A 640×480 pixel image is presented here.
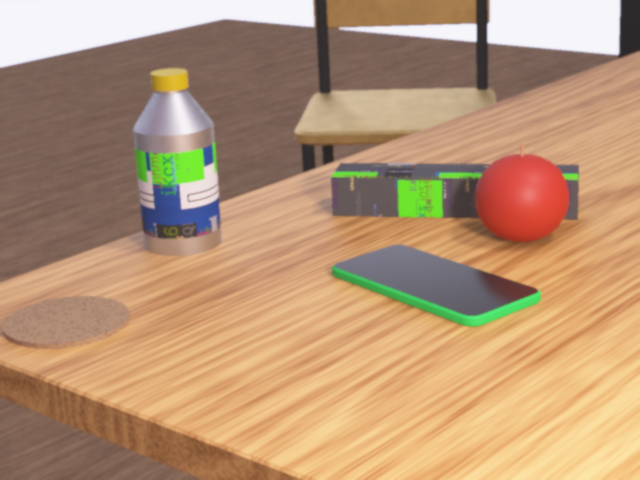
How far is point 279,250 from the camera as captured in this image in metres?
1.080

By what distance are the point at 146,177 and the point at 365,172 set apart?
20.5 centimetres

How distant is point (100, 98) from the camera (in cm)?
541.6

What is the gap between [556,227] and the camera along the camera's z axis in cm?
105.8

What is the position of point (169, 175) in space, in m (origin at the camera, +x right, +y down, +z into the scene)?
(-0.123, -0.053, 1.056)

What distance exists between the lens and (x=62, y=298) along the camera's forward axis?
98.6 centimetres

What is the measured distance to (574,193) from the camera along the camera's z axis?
111.2cm

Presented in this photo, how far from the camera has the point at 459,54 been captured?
19.567 feet

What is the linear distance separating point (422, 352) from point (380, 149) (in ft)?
1.761

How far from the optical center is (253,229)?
1.137 metres

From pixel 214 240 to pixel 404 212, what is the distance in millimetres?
175

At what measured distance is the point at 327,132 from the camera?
277.7 centimetres

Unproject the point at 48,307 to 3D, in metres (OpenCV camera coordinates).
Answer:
(-0.203, 0.051, 0.969)

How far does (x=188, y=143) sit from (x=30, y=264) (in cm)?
249.3

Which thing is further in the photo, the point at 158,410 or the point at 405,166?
the point at 405,166

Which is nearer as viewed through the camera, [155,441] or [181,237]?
[155,441]

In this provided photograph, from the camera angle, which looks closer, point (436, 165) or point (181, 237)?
point (181, 237)
